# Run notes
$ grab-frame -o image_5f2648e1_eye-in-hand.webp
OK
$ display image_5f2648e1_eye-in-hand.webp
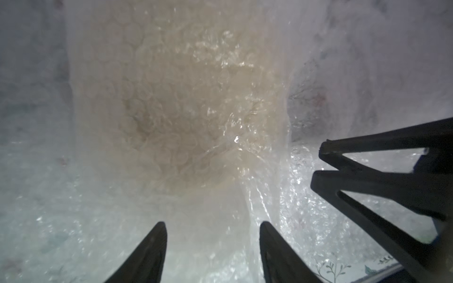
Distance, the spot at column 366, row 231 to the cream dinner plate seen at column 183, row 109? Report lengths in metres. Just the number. 0.135
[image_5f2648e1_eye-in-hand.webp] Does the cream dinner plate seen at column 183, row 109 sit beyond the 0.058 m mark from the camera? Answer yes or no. Yes.
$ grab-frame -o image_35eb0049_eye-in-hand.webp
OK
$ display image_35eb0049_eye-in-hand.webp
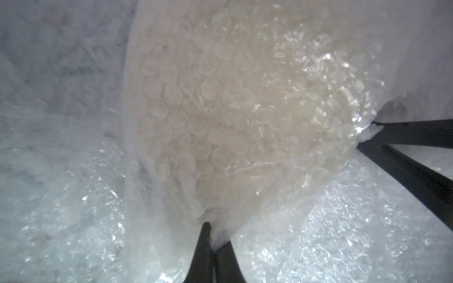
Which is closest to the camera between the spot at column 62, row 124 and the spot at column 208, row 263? spot at column 208, row 263
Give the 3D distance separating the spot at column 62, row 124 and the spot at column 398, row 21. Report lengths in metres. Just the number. 0.204
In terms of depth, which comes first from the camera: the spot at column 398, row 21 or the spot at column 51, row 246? spot at column 398, row 21
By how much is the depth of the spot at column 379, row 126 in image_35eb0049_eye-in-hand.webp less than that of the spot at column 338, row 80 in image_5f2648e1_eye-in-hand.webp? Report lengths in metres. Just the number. 0.042
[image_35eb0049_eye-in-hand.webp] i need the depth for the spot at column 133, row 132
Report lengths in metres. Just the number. 0.104
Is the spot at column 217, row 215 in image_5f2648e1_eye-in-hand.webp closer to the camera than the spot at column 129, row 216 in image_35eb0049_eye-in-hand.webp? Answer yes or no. No.
